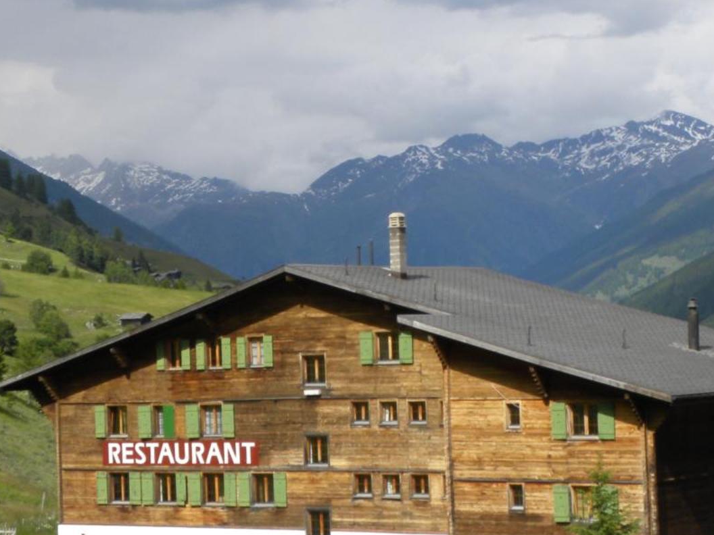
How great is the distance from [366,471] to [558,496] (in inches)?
297

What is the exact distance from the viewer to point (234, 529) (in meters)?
49.3

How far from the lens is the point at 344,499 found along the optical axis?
47218mm

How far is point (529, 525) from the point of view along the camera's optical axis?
142ft

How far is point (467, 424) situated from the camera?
4482 centimetres

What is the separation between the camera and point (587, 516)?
138ft

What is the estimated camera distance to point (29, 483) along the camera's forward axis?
79009 millimetres

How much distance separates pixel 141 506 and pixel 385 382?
11.5m

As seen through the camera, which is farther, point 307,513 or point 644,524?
point 307,513

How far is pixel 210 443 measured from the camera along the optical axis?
50157 mm

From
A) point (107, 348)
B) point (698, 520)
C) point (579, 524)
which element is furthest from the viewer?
point (107, 348)

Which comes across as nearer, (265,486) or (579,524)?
(579,524)

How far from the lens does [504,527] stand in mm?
43845

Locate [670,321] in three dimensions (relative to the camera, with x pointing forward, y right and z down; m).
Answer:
(55.93, 12.92, 2.26)

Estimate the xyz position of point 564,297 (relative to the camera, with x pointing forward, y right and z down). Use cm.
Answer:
(5467, 836, 122)

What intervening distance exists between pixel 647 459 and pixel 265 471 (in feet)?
47.8

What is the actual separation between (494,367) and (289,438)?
8.59 m

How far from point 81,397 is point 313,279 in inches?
472

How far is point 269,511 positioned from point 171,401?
19.3 feet

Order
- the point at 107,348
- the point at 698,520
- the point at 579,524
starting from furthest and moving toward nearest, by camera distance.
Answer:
the point at 107,348
the point at 698,520
the point at 579,524

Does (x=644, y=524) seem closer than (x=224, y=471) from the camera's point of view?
Yes

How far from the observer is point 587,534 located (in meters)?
32.7

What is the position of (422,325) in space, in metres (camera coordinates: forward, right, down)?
(43.84, 2.13, 1.90)
